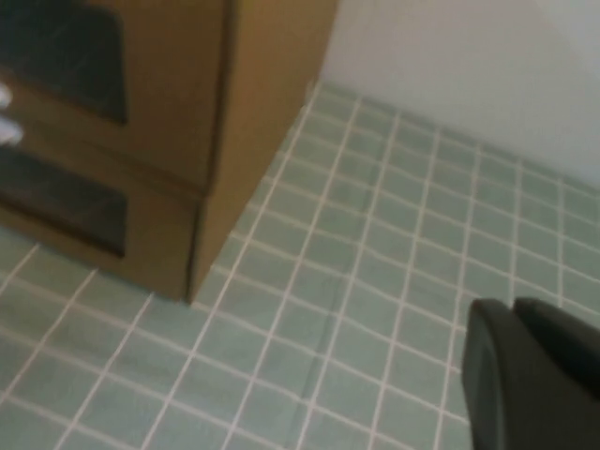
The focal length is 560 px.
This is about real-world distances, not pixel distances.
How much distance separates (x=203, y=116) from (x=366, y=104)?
384mm

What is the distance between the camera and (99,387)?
0.39m

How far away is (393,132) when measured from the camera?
0.62m

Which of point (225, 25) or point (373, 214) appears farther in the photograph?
point (373, 214)

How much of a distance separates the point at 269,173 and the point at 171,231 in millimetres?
194

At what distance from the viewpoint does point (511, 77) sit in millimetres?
586

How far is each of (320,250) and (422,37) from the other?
0.843 ft

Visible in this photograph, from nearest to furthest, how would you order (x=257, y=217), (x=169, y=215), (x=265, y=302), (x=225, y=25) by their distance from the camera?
(x=225, y=25) → (x=169, y=215) → (x=265, y=302) → (x=257, y=217)

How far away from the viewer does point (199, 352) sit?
419mm

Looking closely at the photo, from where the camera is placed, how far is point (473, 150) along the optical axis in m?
0.63

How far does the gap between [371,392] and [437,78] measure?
354 millimetres

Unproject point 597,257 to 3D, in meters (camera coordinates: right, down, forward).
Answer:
(0.306, 0.026, 0.573)

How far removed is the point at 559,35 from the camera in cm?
54.2

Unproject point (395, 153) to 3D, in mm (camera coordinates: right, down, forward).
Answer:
(109, -83, 603)

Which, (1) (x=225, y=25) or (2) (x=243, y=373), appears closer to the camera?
(1) (x=225, y=25)

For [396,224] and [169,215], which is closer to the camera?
[169,215]

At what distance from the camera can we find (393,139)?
61.6 centimetres

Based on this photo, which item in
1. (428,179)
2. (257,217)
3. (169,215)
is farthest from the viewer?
(428,179)

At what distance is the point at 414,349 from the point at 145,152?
0.885 ft

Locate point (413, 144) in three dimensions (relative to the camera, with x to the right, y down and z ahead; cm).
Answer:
(13.2, -9.4, 61.6)

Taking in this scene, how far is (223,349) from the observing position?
1.393 ft

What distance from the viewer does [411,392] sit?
1.439 ft

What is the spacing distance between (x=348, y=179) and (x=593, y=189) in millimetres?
289
